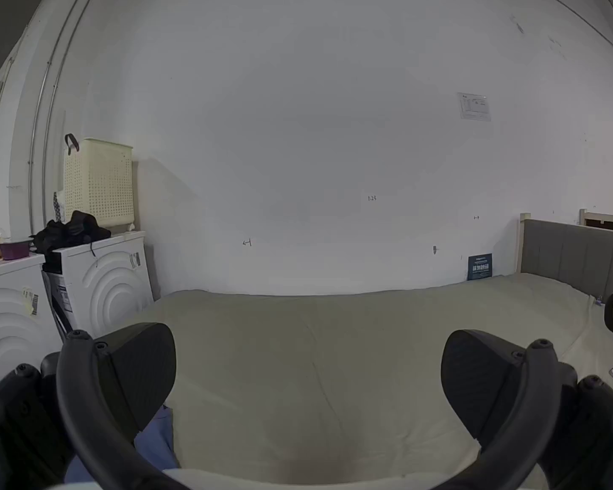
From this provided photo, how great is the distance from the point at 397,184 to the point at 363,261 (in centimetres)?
42.3

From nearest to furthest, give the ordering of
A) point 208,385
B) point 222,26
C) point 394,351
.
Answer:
point 208,385 → point 394,351 → point 222,26

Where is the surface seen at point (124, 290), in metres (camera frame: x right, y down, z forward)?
(-0.899, 0.252, 0.973)

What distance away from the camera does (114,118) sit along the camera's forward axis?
1153 millimetres

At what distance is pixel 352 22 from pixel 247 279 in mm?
1591

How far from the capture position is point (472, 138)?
3.397ft

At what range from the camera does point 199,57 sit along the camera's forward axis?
104.5 cm

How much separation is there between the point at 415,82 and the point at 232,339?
1.482 metres

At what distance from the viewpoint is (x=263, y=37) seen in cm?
100.4

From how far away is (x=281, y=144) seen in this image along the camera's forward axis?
112.3 cm

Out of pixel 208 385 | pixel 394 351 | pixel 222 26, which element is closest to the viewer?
pixel 208 385

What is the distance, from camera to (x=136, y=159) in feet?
3.925

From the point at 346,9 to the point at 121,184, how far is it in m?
1.654

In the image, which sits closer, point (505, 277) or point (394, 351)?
point (394, 351)

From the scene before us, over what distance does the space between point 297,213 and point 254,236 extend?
0.256 m

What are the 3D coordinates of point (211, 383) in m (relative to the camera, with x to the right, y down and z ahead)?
(-0.249, 0.374, 0.547)

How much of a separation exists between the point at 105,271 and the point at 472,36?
2.471 meters

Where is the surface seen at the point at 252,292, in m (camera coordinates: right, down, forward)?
(-0.288, 0.260, 1.272)

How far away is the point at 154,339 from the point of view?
0.074 m

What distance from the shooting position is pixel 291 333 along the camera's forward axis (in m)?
0.825

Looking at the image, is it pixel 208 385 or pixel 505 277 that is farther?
pixel 505 277

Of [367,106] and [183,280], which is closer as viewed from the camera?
[367,106]

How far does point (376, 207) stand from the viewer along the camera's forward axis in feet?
3.761
